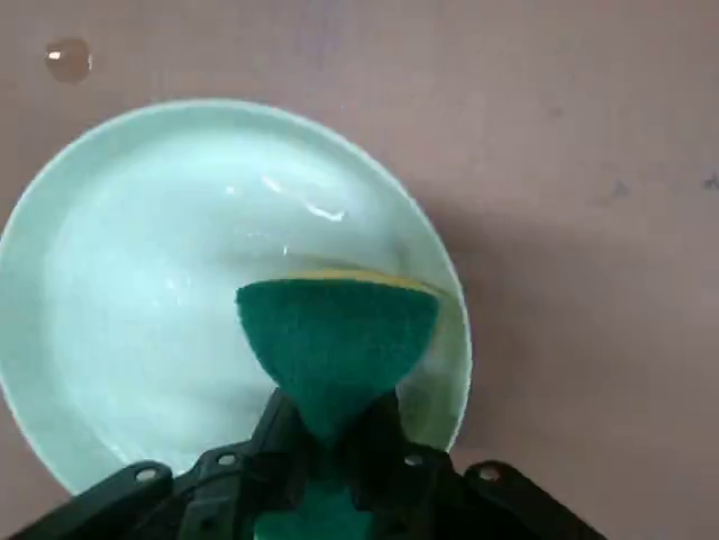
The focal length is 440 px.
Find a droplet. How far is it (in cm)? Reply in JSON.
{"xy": [67, 57], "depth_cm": 16.4}
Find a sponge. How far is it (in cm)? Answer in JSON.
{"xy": [337, 332], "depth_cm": 12.7}
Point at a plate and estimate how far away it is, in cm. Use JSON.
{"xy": [169, 259], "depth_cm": 17.3}
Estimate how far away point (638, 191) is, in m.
0.156
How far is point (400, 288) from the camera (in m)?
0.134
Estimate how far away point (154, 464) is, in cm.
9.9
